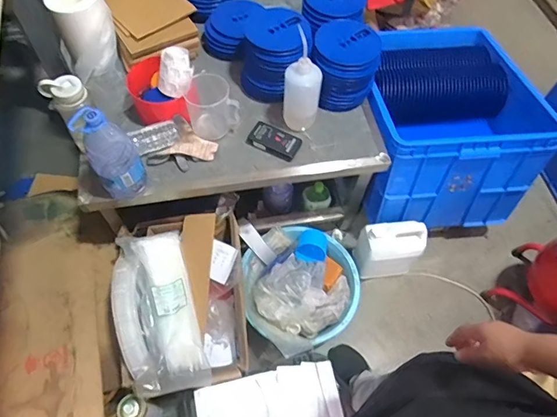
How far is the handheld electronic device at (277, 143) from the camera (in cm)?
109.6
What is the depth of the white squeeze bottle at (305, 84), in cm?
104.0
